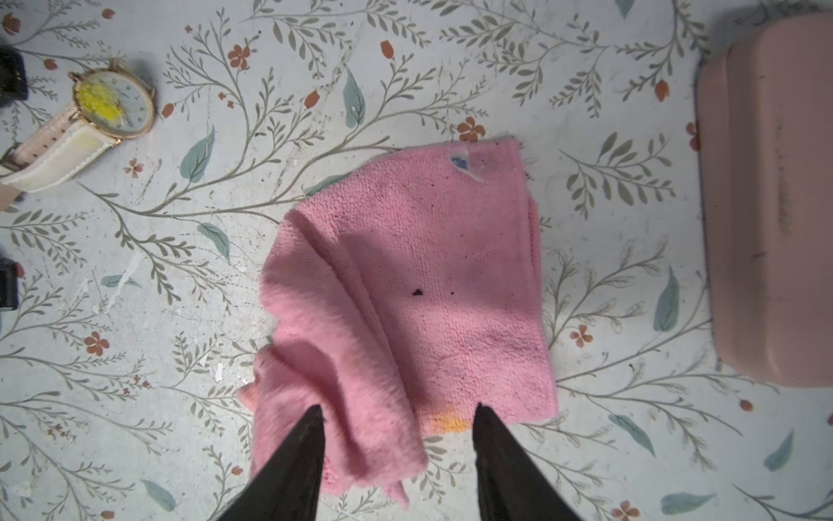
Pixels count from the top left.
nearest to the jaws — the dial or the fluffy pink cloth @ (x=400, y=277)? the fluffy pink cloth
